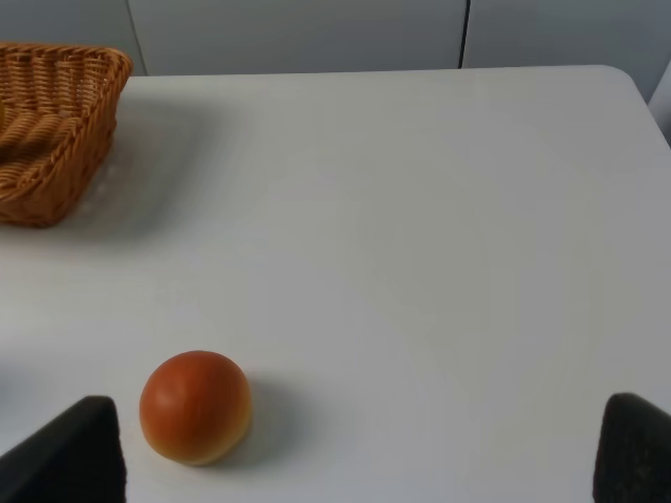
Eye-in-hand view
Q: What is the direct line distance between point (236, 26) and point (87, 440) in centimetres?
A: ~69.6 centimeters
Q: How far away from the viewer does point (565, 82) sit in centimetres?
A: ~64.6 centimeters
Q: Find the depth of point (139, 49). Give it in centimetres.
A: ~76.1 centimeters
